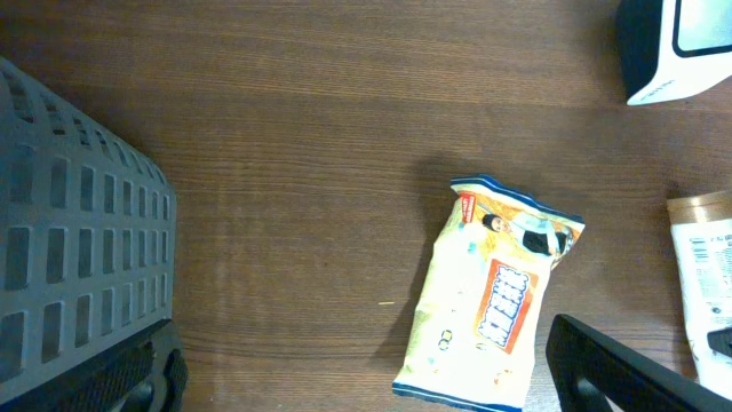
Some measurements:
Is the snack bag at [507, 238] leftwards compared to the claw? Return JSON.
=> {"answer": false}
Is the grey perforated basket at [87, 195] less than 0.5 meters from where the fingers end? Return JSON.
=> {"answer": true}
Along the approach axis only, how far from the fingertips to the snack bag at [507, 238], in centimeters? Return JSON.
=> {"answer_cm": 22.0}
